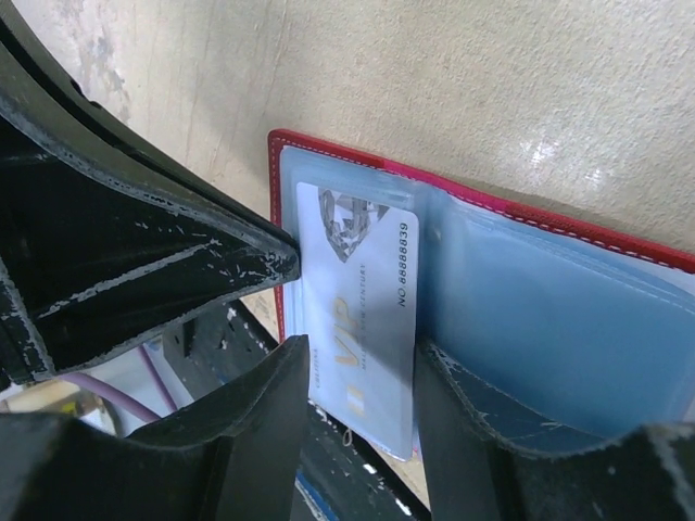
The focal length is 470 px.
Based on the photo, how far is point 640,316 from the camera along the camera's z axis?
94 mm

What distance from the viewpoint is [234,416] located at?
80 mm

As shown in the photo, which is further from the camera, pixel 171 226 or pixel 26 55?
pixel 171 226

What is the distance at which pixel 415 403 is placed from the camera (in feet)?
0.520

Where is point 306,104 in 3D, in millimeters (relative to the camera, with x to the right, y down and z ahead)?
(-14, -52, 159)

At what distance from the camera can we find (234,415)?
81 mm

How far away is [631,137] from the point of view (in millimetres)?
89

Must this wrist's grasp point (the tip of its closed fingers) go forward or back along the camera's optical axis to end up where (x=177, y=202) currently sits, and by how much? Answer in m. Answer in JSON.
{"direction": "back", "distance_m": 0.021}

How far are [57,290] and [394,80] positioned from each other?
105mm

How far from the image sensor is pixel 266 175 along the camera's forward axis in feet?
0.633

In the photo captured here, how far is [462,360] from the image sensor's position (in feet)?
0.453

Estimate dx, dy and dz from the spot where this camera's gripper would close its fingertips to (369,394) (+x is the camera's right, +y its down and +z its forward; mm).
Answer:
(5, 21, 23)

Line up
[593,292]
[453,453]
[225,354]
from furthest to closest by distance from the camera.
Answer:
1. [225,354]
2. [593,292]
3. [453,453]

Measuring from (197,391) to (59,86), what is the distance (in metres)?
0.261

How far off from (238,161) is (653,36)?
0.527 ft

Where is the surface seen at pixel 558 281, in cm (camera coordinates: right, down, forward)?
(4.8, 0.5, 10.6)

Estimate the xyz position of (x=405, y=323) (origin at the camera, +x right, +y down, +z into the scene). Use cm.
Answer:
(1.8, 2.0, 14.7)

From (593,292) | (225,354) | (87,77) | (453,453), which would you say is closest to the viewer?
(453,453)

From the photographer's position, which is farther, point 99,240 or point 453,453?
point 99,240

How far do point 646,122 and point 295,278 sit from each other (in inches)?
4.64

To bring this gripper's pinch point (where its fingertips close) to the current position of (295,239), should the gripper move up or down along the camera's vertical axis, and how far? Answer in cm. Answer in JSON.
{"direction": "up", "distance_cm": 3.6}

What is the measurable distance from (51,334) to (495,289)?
0.387ft

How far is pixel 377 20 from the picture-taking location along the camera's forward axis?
126 mm

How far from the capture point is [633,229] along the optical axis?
0.094m

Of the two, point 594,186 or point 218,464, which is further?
point 594,186

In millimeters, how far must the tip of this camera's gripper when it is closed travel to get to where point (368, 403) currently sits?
34
